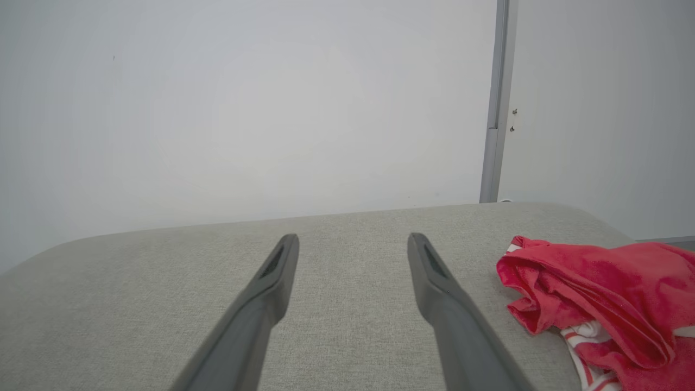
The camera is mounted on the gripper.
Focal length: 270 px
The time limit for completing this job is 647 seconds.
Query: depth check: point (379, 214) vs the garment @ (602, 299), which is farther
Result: Of point (379, 214) and the garment @ (602, 299), the one sitting further away is point (379, 214).
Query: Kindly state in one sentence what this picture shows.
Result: The picture shows a crumpled red and white cloth on a grey surface before a pale background, with two gripper fingers in the foreground.
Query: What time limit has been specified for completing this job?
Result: 647 seconds
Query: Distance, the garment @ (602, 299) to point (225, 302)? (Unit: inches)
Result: The distance from the garment @ (602, 299) to point (225, 302) is 14 inches.
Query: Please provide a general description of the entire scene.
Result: A grey, fabric-like surface extends across the view, with a crumpled red cloth bearing white stripes lying at the right. Two grey gripper fingers reach in from the bottom edge. Behind the surface are plain pale panels and a grey vertical post.
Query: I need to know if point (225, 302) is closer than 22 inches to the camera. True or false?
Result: True
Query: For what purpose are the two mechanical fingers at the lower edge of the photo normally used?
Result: Gripping and holding objects
